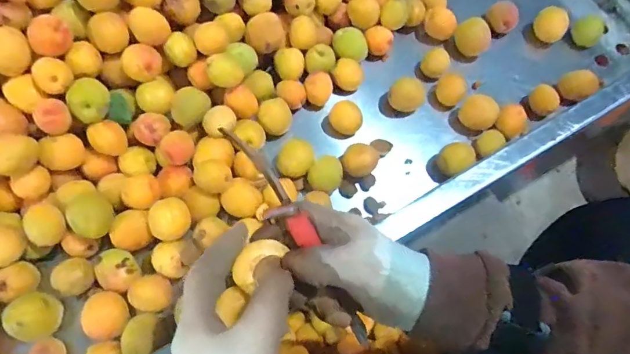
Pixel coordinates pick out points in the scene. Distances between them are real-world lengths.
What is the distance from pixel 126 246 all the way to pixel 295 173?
0.19m

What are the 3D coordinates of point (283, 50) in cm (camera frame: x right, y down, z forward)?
(-3.7, -15.0, 51.9)

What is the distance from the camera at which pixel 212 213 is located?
1.518 ft

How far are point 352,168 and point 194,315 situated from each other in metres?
0.25

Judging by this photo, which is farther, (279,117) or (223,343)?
(279,117)

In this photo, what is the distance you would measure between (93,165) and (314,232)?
0.27m

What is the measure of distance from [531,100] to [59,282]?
1.834 ft

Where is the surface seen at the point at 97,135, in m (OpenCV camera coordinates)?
(-0.223, -0.043, 0.451)

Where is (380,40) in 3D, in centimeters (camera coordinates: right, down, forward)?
(8.2, -17.2, 55.3)

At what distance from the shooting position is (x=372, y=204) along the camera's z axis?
19.15 inches

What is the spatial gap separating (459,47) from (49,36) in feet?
1.56

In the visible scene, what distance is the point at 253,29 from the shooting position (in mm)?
504

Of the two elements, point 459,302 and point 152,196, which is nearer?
point 459,302

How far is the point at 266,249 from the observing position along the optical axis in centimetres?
31.8

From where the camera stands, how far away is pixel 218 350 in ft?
0.92

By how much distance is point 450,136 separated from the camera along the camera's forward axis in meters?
0.54

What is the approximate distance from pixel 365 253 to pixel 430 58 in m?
0.33

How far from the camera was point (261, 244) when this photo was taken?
31.9 cm

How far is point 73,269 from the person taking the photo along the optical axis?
425mm

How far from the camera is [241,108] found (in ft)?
1.62

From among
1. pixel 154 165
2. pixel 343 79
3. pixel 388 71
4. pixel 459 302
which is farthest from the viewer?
pixel 388 71

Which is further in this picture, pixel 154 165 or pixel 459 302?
pixel 154 165

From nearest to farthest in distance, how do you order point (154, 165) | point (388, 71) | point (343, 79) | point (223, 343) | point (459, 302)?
point (223, 343) → point (459, 302) → point (154, 165) → point (343, 79) → point (388, 71)
